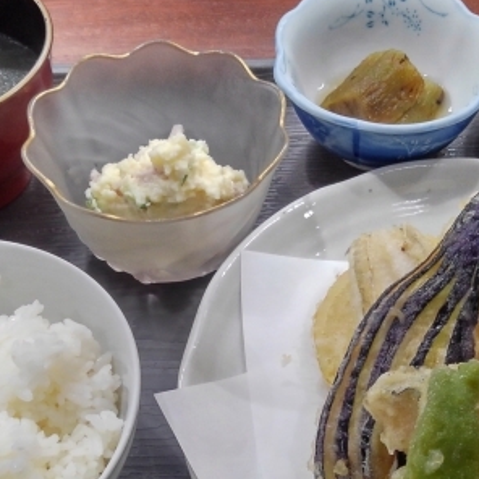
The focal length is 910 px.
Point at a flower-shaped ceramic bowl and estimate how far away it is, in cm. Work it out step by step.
Location: (143, 117)
Edge pixels: (23, 149), (285, 149)
Size in the image = 285 - 23 = 262 px
True size ≈ 9.4 cm
Depth = focal length · true size / size in the image = 910 · 9.4 / 262 = 32.6 cm
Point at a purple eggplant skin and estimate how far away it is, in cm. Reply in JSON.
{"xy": [390, 348], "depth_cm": 26.4}
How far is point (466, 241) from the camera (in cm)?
27.3
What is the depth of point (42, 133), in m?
0.309
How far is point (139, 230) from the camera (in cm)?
28.3
